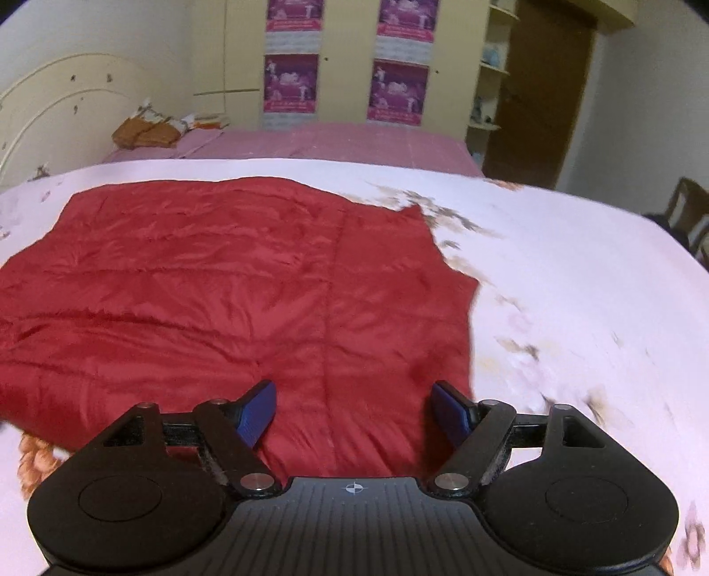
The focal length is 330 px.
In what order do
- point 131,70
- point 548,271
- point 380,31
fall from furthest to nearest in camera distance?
1. point 380,31
2. point 131,70
3. point 548,271

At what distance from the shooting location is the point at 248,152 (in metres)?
1.338

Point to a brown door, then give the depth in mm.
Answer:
[540, 98], 2054 mm

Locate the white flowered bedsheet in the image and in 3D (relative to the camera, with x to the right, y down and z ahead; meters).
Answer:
(577, 274), at (0.260, -0.040, 0.322)

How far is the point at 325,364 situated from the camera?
0.509 ft

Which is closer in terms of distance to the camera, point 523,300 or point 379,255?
point 379,255

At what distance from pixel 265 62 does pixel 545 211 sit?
2.148 meters

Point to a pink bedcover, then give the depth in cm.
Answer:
(332, 141), 141.0 cm

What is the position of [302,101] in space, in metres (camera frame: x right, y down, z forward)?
(-0.350, -1.404, 1.911)

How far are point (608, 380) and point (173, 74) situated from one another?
8.047ft

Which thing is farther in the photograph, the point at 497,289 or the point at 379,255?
the point at 497,289

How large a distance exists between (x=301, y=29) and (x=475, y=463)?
239.7 cm

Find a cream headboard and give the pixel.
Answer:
[58,106]

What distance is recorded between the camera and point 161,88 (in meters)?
1.435

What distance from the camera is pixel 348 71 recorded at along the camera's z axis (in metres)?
1.769

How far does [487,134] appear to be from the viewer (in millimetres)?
2324

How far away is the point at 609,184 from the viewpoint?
1.948m

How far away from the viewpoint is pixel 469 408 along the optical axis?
10.1 centimetres

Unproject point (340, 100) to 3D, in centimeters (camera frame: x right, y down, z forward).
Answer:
(-9.4, -139.3, 191.0)

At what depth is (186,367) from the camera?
0.146 m

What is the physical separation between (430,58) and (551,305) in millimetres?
2171
